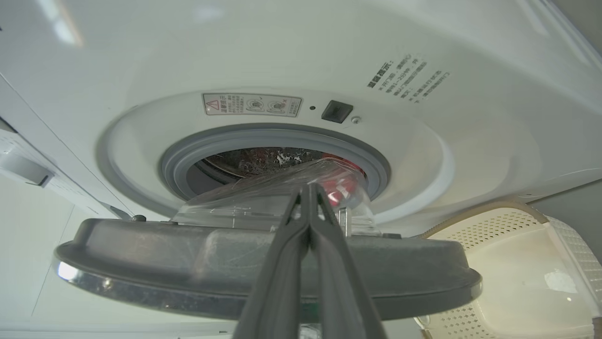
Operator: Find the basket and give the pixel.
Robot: x=494, y=226
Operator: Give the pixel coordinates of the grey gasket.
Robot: x=282, y=136
